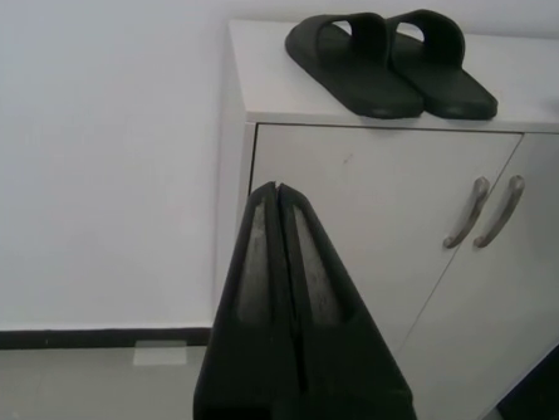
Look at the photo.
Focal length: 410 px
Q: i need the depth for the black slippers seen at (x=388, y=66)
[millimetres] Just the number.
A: 329
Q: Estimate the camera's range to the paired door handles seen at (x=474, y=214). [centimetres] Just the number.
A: 34.5
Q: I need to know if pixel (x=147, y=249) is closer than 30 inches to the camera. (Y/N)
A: Y
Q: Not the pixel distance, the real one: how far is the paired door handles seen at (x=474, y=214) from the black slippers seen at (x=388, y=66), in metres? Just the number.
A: 0.137
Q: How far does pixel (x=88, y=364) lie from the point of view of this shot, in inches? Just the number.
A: 28.4
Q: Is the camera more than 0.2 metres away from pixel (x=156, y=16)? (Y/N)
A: Y
